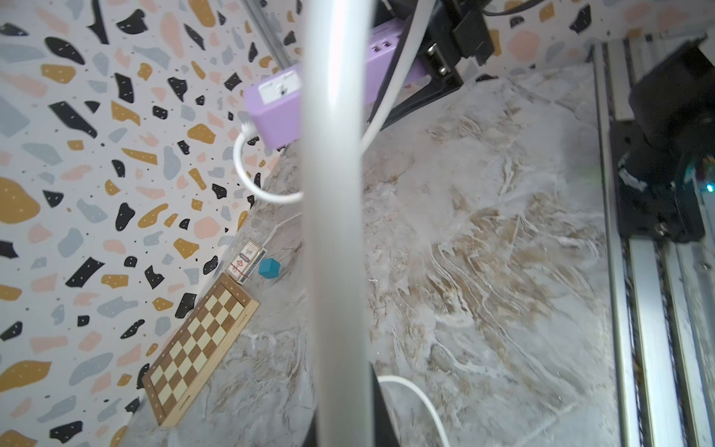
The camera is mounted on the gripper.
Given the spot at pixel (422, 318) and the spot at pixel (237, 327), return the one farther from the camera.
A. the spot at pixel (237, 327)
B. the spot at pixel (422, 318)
A
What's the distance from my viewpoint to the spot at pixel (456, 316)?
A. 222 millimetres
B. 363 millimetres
B
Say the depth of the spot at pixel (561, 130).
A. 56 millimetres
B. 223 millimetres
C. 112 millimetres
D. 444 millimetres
D
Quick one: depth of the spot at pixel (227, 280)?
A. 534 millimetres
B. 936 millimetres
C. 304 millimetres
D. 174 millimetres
A
